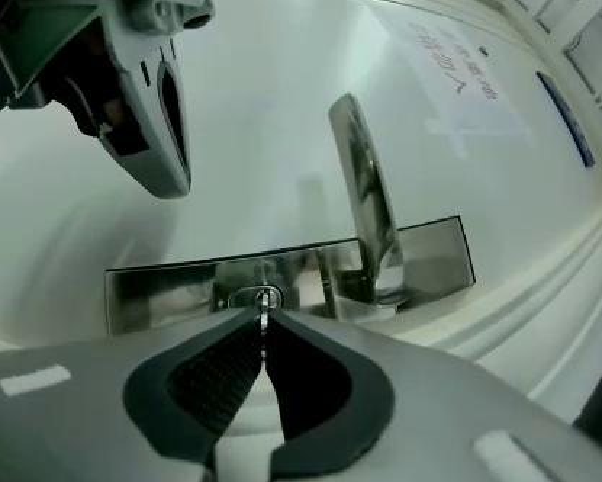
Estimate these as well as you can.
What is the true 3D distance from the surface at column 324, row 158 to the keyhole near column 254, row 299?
Approximately 13.2 cm.
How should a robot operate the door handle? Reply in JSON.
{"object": "metal lever handle", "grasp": "hold or press near the free end, away from the pivot", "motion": "rotate it gently about its pivot", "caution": "stop if it resists, since the door may be locked"}
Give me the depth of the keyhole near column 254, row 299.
Approximately 14.8 cm.
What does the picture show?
A gripper with dark fingertips is at the lock of a pale door that has a shiny metal lever handle and a paper sign with red writing.
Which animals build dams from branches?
Beavers build dams from branches and mud.
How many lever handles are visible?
Just one
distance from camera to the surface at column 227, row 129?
Approximately 17.8 cm.
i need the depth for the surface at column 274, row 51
Approximately 20.2 cm.
